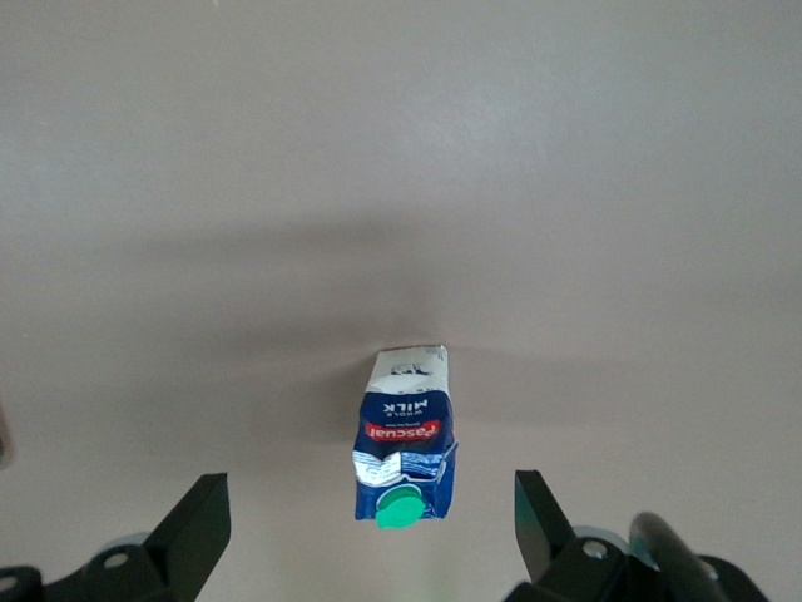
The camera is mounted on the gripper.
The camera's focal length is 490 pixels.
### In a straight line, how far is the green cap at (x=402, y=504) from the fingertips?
Roughly 7.4 inches

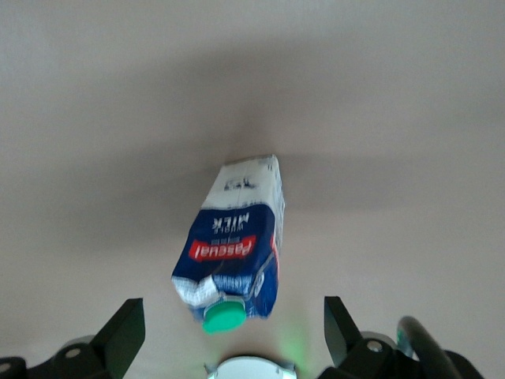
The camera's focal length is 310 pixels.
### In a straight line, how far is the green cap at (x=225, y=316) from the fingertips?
Roughly 3.1 inches

